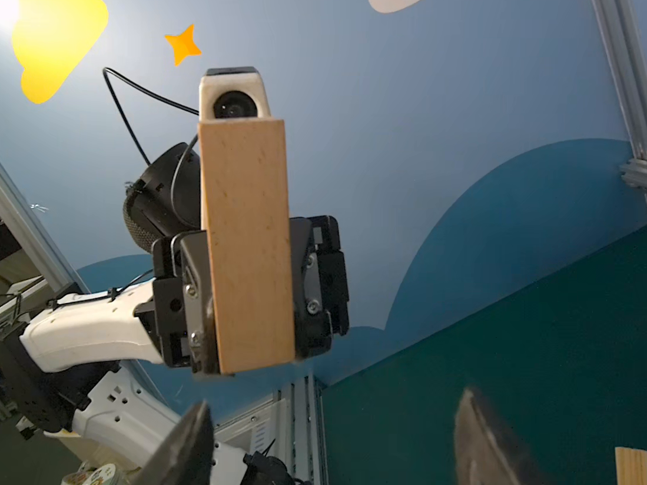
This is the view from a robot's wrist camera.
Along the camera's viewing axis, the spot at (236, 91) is seven inches out.
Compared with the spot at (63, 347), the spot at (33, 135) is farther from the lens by nine inches.
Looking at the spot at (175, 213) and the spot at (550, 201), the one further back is the spot at (550, 201).
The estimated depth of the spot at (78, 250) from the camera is twenty-eight inches.
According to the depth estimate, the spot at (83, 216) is twenty-seven inches from the camera.
